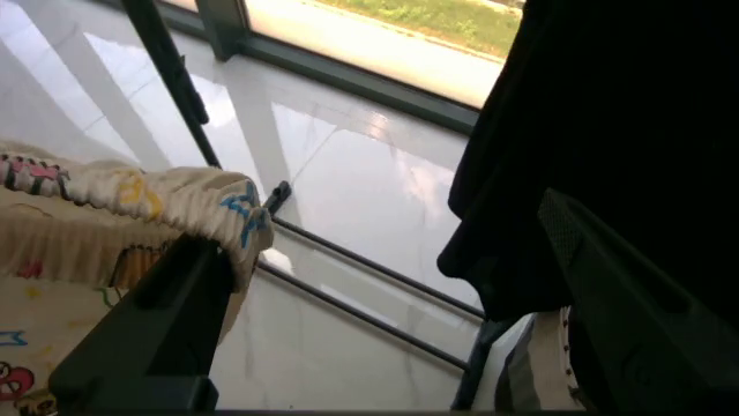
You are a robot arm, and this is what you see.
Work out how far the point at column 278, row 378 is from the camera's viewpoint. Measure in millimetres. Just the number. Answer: 780
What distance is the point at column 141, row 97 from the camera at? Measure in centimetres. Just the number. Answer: 114.0
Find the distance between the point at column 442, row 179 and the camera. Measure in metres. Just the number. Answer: 0.990
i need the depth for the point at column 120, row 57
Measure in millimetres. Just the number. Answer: 1241
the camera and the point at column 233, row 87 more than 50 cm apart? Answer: Yes
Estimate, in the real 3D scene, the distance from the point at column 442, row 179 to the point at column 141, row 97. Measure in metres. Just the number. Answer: 0.943
